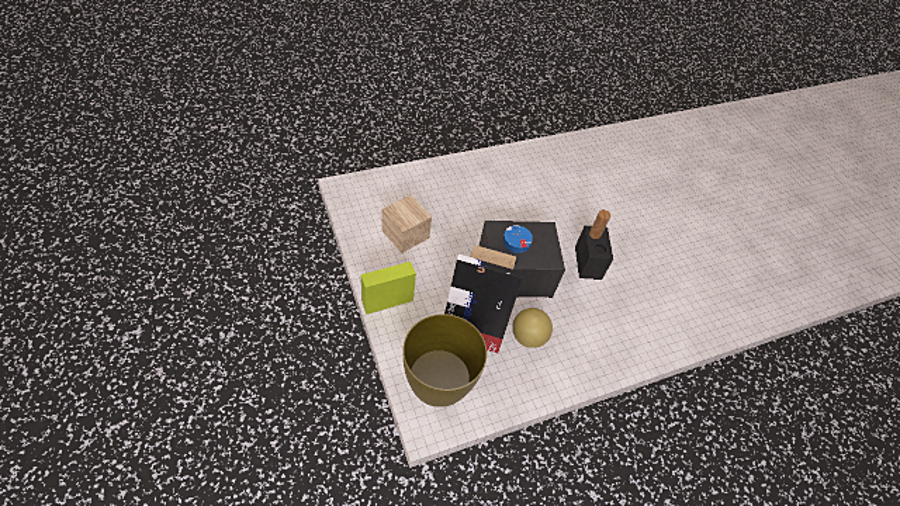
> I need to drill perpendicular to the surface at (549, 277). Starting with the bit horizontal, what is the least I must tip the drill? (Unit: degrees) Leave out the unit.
0
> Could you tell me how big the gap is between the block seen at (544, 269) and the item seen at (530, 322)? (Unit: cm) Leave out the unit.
4.4
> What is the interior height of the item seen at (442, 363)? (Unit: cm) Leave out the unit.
8.4
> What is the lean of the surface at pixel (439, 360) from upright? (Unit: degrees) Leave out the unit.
90
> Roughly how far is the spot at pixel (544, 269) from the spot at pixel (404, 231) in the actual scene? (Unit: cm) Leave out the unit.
23.2
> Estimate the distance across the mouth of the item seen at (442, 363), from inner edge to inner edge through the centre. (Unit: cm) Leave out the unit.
11.0
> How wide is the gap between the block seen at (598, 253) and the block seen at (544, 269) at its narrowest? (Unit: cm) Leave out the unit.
5.3
